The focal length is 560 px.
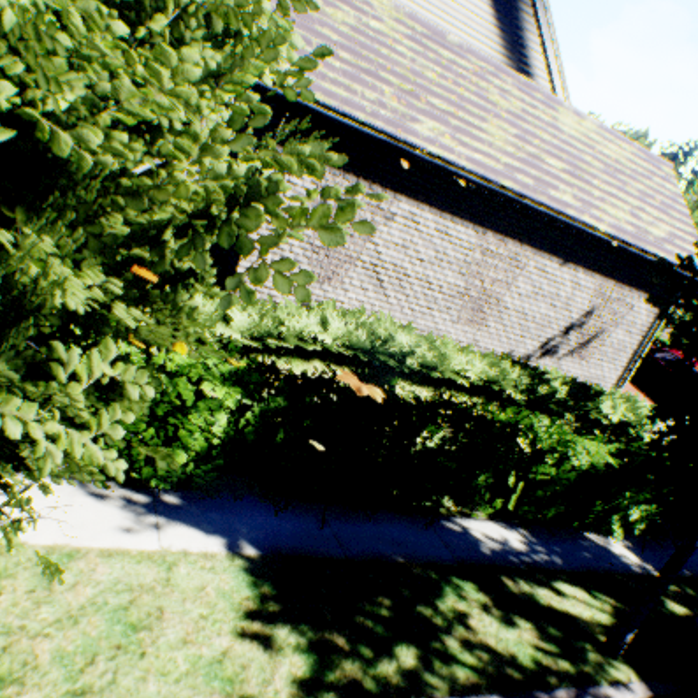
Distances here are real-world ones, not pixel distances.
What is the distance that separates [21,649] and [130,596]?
101 centimetres

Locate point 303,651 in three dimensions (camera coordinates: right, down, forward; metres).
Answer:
(-0.43, 2.83, 4.89)

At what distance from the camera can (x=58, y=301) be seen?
2327mm

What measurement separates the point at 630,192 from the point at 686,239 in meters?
1.91

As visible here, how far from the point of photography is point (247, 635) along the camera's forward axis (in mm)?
4828

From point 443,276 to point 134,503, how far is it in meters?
7.49

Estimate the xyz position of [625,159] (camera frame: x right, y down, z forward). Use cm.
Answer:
(647, -433, 1438)

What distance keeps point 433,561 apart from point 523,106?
989cm

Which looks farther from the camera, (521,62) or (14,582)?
(521,62)

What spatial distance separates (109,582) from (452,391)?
8093 mm

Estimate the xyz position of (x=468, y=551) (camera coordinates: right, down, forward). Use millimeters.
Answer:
(1699, 2908, 7768)

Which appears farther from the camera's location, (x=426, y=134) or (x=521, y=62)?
(x=521, y=62)

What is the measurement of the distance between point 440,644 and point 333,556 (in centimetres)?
157

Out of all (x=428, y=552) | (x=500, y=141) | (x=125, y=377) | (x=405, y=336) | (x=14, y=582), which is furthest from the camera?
(x=500, y=141)

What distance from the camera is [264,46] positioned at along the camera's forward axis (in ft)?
8.15

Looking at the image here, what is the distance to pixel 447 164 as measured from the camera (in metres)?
10.4

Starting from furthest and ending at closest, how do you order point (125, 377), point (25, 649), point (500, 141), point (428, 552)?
point (500, 141) → point (428, 552) → point (25, 649) → point (125, 377)

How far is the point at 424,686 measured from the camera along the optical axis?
16.5 feet

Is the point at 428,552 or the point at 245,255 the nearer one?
the point at 245,255

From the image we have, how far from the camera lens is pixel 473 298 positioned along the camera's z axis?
1181 cm

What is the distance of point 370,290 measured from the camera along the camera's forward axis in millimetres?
10906

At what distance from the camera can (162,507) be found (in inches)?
244

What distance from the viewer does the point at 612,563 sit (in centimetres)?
911
